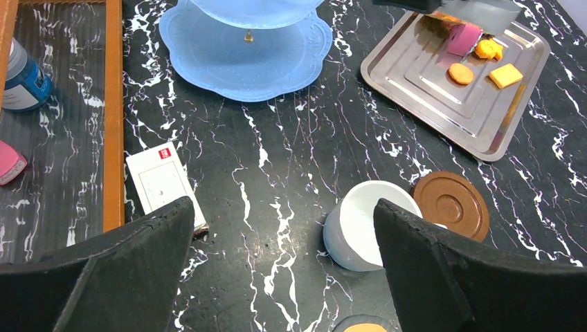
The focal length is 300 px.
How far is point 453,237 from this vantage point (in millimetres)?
94

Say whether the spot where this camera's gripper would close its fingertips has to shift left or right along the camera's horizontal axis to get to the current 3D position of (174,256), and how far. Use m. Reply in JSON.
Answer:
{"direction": "left", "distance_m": 0.044}

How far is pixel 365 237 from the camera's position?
0.299 m

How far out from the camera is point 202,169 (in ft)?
1.266

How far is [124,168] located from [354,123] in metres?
0.319

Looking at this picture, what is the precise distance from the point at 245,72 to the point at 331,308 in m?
0.342

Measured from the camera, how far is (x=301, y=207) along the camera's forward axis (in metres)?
0.384

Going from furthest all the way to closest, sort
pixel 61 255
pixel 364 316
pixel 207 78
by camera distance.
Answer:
1. pixel 207 78
2. pixel 364 316
3. pixel 61 255

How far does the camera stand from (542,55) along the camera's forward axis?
55.2 centimetres

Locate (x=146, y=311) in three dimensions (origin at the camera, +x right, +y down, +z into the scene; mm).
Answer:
(-47, 47, 98)

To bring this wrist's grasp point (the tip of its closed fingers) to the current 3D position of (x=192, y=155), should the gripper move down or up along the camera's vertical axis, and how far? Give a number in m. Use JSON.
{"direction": "up", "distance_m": 0.035}

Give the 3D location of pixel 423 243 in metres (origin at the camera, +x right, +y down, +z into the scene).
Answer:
(0.044, 0.024, 0.097)

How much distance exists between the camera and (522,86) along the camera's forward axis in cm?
52.2

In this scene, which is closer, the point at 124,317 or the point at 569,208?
the point at 124,317

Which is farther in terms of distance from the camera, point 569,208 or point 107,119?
point 569,208

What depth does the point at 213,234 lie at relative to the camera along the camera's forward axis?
0.356m

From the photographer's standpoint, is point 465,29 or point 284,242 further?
point 465,29

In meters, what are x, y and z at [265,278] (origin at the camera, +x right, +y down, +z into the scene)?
(-0.026, 0.126, 0.344)

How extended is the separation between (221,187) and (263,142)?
3.39 inches

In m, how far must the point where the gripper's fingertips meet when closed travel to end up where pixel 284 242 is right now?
0.225

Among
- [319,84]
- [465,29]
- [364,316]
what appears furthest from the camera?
[465,29]

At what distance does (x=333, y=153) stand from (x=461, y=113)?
236 mm

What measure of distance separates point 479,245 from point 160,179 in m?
0.320

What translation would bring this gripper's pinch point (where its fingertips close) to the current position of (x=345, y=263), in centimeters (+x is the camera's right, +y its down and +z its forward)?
(6.6, 8.6, 17.9)

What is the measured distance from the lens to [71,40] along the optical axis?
17.14 inches

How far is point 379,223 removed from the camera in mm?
142

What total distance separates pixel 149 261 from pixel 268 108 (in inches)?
14.08
